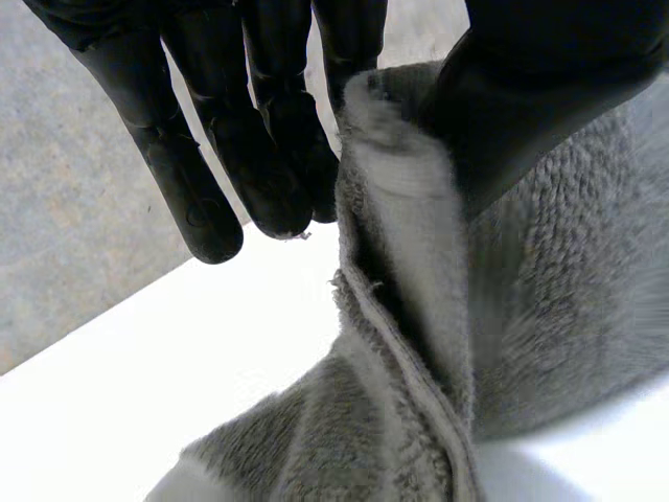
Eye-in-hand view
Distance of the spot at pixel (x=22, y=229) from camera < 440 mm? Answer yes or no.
no
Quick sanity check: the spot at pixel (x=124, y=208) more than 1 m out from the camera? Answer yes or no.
no
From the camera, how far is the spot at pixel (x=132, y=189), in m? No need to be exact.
0.61
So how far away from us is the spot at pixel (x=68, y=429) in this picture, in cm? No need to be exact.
39
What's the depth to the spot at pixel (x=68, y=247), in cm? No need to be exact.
59
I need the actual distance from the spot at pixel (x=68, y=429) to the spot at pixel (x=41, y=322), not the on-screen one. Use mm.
259
